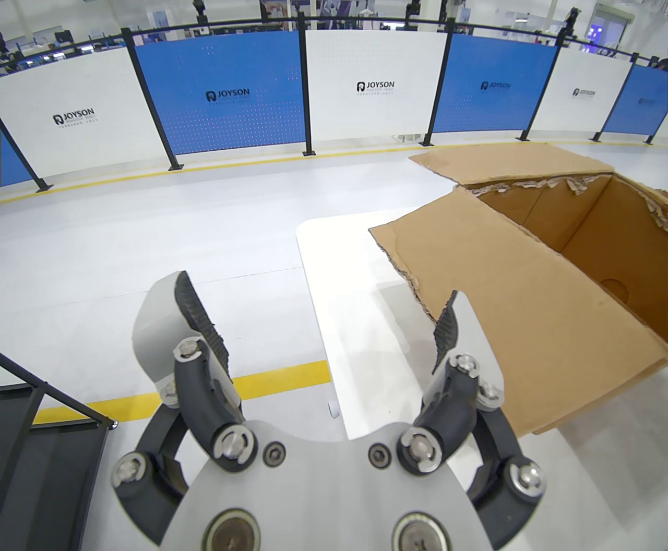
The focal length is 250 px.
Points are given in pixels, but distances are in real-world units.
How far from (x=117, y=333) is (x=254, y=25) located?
265.8cm

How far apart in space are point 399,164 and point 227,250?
1984 millimetres

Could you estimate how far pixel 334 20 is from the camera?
2084 millimetres

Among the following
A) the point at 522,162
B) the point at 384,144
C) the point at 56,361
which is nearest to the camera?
the point at 522,162

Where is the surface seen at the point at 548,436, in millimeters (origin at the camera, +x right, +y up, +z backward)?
(237, -163, -243)

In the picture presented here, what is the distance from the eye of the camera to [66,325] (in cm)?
116.4

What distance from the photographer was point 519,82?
102.86 inches

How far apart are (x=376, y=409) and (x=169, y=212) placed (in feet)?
7.13

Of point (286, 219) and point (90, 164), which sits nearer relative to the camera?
point (286, 219)

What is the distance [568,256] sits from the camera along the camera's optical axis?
0.43 metres

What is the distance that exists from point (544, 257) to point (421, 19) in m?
3.24

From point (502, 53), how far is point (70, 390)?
14.174 ft

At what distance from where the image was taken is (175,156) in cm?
245.6

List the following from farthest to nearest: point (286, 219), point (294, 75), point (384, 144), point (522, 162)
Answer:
point (384, 144) > point (294, 75) > point (286, 219) > point (522, 162)

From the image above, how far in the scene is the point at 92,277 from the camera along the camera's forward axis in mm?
1405

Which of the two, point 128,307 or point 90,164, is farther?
point 90,164

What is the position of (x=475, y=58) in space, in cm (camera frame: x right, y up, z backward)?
(156.2, 230.2, -239.6)

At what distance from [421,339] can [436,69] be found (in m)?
3.22

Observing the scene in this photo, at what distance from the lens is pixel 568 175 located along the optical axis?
32.4cm

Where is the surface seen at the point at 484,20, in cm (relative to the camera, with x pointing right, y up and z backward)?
(166.5, 271.2, -231.4)

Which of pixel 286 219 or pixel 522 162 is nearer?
pixel 522 162

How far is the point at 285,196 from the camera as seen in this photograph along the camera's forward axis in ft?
6.75

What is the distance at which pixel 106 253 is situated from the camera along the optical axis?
155.7 centimetres
